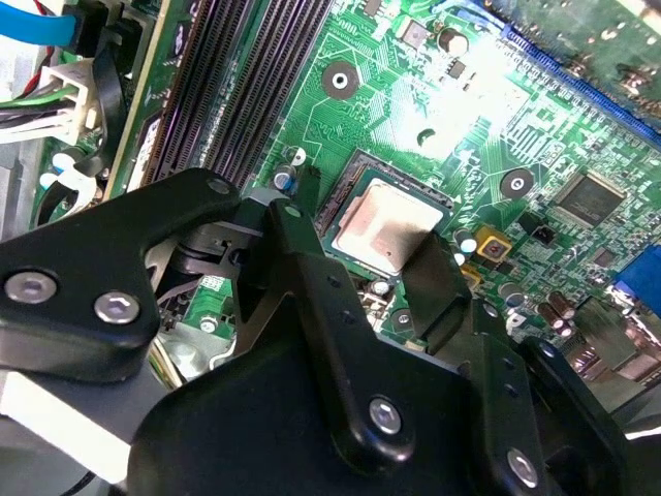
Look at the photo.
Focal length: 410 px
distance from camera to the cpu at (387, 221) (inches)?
6.1 in.
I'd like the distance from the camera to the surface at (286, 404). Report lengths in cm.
6.5 cm.
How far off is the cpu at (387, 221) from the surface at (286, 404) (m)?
0.100 m.
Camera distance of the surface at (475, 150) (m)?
0.144 m.
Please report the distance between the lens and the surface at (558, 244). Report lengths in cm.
16.6 cm.
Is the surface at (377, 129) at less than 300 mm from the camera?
Yes.
